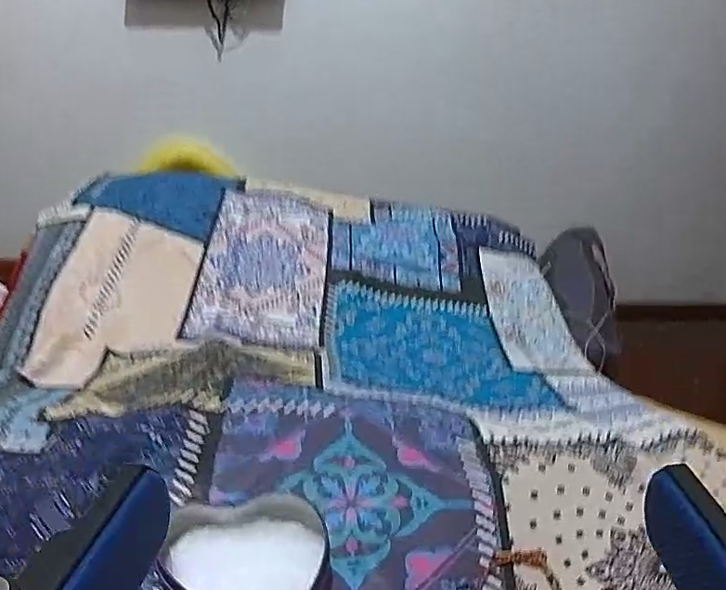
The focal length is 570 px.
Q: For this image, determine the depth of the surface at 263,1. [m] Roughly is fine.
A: 1.3 meters
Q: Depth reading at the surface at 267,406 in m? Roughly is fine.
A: 0.4 meters
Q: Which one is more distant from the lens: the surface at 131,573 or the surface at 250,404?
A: The surface at 250,404
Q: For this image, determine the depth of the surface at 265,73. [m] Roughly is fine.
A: 1.4 meters
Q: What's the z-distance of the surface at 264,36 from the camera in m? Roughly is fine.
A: 1.3 meters
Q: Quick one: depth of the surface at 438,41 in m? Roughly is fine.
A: 1.4 meters
